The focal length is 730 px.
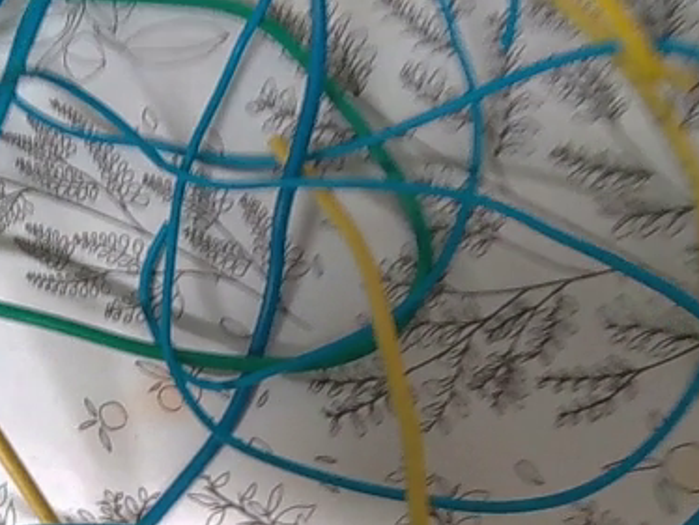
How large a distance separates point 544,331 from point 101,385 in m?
0.086

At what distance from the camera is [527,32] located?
14.0 centimetres

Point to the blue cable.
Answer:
[292,174]

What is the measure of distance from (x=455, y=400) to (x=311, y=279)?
3.5 cm

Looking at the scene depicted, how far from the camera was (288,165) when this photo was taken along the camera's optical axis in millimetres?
139

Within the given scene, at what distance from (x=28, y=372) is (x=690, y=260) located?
0.418 feet

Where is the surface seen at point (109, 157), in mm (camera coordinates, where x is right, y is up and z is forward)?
(-48, 21, 144)

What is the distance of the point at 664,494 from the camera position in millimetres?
131

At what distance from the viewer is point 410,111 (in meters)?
0.140

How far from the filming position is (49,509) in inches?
5.47

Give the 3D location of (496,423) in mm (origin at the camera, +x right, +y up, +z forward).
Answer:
(27, -30, 135)

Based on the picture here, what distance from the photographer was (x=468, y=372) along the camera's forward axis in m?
0.136

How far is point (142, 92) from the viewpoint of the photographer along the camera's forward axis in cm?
14.5

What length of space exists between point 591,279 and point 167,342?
77 mm

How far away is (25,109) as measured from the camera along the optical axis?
0.146m
